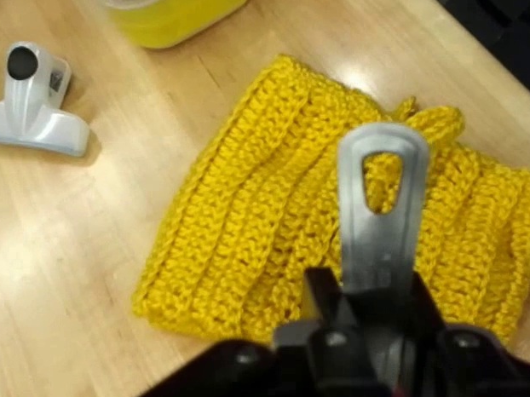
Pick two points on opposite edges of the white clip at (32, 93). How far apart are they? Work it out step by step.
Actual size ≈ 6.5 cm
Edge pixels: (25, 146), (39, 47)
Size in pixels = √((39 − 25)² + (146 − 47)²) = 100 px
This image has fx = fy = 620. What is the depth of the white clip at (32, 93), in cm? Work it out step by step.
Depth = focal length × actual size ÷ size in pixels = 620 × 6.5 ÷ 100 = 40.3 cm
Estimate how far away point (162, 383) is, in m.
0.111
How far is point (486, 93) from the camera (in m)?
0.380
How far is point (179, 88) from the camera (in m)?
0.425
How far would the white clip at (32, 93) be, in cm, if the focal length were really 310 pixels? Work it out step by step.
Depth = focal length × actual size ÷ size in pixels = 310 × 6.5 ÷ 100 = 20.1 cm
